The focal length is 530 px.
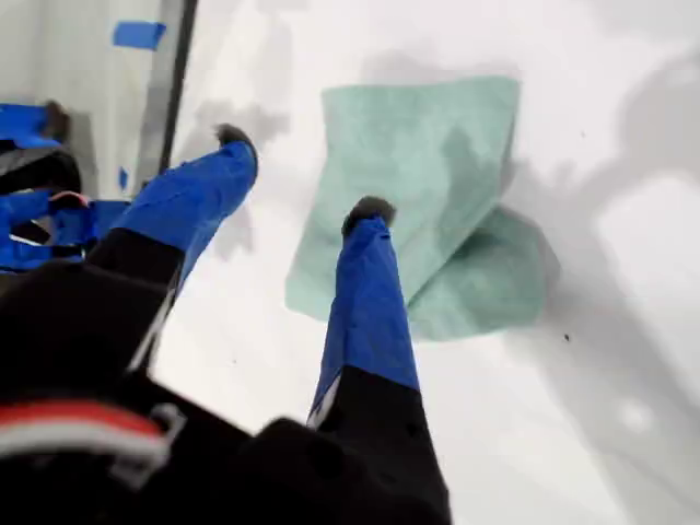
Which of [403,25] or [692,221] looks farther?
[403,25]

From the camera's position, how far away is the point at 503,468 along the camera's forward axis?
0.333 m

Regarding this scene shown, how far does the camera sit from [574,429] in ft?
1.000

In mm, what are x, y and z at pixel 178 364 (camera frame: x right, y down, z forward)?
(-191, 116, 612)

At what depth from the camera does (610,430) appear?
29.2 centimetres

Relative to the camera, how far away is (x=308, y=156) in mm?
437

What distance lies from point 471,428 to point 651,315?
0.131 meters

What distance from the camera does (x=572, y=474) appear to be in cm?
30.4

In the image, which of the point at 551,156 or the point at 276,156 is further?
the point at 276,156

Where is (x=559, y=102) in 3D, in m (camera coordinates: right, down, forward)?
(0.118, -0.089, 0.300)

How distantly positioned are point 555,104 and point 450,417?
207 millimetres

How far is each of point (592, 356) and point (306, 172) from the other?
254 mm

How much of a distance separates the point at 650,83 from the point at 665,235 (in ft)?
0.250

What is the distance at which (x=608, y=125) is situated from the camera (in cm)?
28.3

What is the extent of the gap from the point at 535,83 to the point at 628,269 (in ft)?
0.380

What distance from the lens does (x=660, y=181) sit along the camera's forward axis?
0.892 ft

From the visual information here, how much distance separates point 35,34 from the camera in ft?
2.685

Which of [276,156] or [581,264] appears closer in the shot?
[581,264]

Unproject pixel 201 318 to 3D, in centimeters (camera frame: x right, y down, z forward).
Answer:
(-15.6, 6.1, 58.0)

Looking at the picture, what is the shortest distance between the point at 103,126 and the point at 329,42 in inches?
13.96

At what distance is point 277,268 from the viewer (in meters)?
0.489
